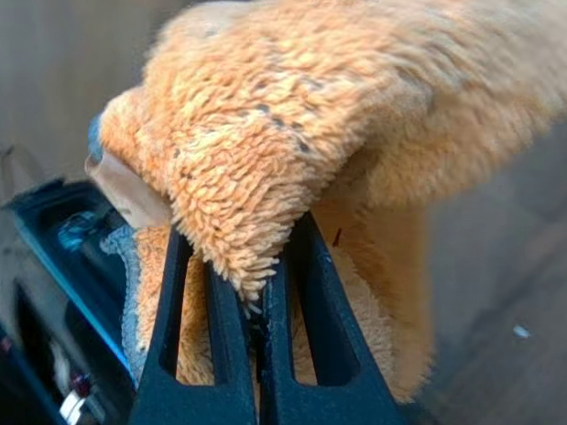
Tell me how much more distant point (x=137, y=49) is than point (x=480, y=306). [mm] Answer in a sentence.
Point (x=137, y=49) is farther from the camera than point (x=480, y=306) by 192 mm.
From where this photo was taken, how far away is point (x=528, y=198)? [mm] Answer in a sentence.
From where the picture was taken, point (x=528, y=198) is about 402 mm away.
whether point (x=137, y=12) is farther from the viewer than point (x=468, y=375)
Yes.
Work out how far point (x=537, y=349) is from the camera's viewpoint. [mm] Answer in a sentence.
Point (x=537, y=349) has a depth from the camera of 435 mm.
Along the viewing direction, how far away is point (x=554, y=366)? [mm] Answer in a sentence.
The camera sees point (x=554, y=366) at a depth of 430 mm.
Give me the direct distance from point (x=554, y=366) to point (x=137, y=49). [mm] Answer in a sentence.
The distance of point (x=554, y=366) from point (x=137, y=49) is about 500 mm.
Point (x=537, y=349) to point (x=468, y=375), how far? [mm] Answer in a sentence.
Between point (x=537, y=349) and point (x=468, y=375), the distance is 65 mm.
